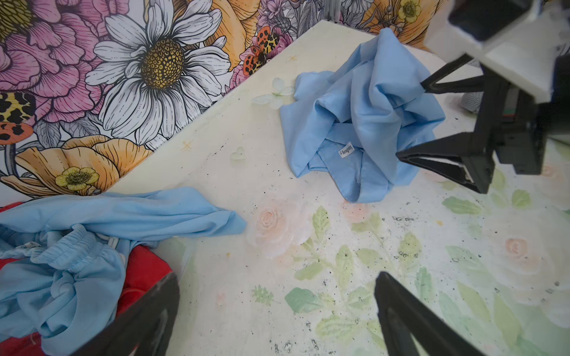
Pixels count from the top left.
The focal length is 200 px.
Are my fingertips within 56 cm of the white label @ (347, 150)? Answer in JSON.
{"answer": true}
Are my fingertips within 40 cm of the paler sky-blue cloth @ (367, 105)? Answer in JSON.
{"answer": true}
